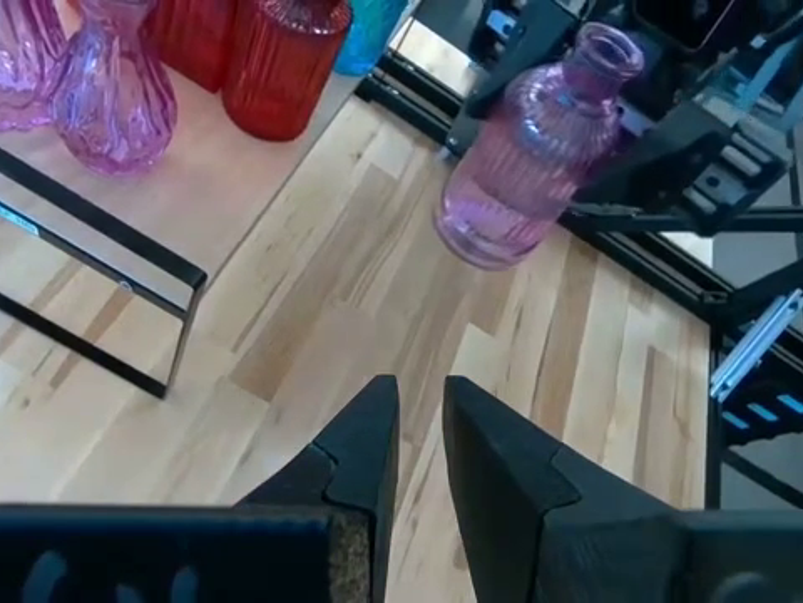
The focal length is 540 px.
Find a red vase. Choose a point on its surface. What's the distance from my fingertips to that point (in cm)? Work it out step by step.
Where the fingertips would meet: pixel (428, 400), depth ≈ 11.0 cm
Red vase: pixel (291, 32), depth ≈ 29.0 cm
Ahead = object depth − fingertip depth = 29.0 − 11.0 = 18.0 cm
Right of the fingertips ≈ -5.7 cm
Down from the fingertips ≈ -16.6 cm
Straight-line distance = √(ahead² + right² + down²) = √(18.0² + (-5.7)² + (-16.6)²) = 25.1 cm
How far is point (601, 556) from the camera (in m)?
0.049
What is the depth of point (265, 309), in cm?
46.6
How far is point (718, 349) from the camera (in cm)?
69.3
